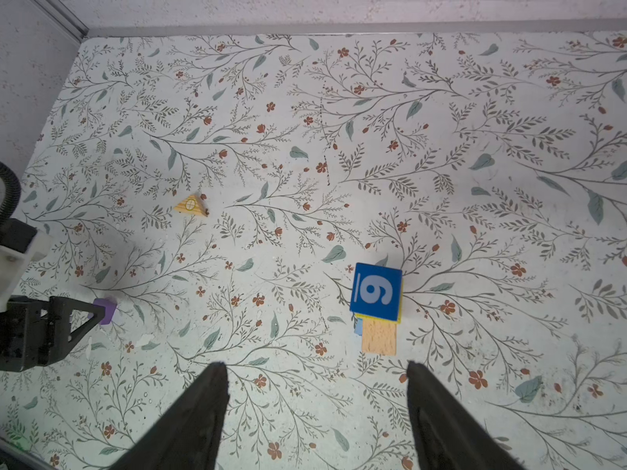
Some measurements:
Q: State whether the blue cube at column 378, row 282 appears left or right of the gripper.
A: right
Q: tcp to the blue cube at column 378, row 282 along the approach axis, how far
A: 7.1 cm
